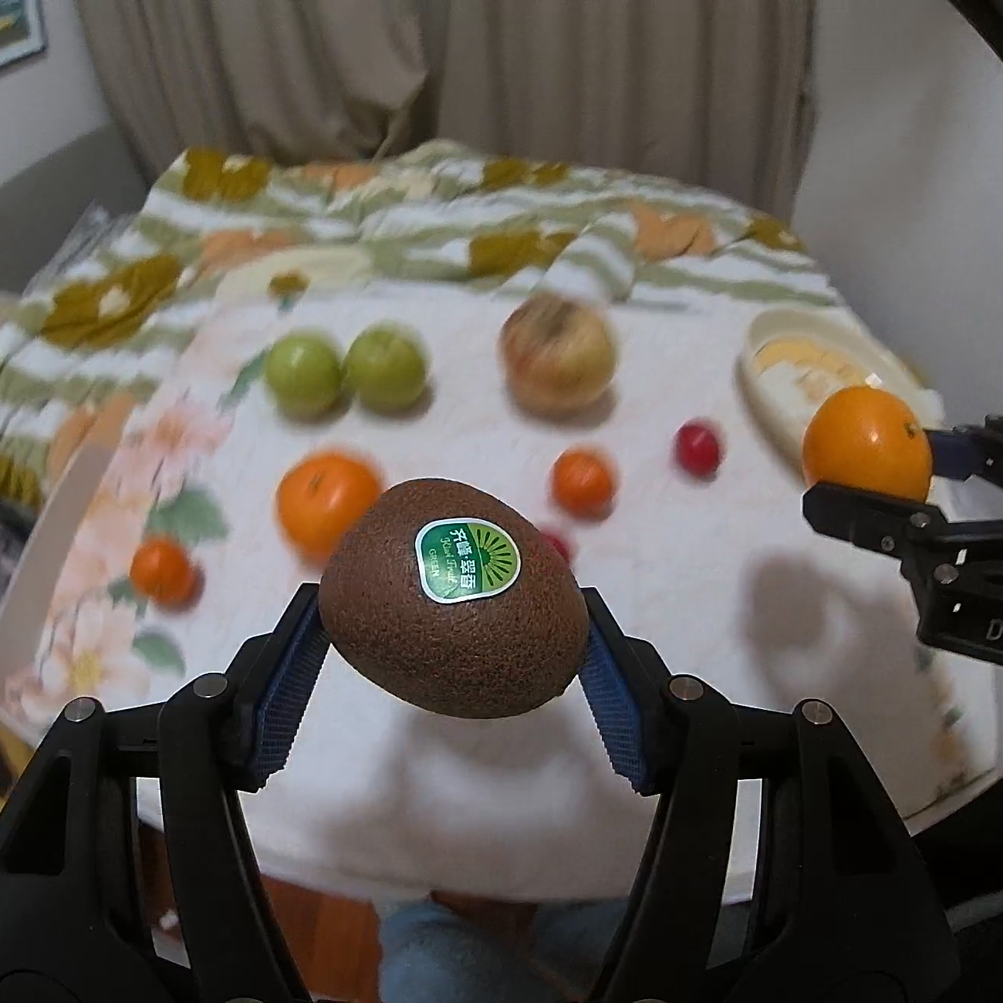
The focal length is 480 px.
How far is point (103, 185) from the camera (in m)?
0.980
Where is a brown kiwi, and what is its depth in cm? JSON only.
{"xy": [454, 598], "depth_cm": 8.8}
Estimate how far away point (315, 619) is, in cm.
10.6
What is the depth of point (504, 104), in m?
1.073
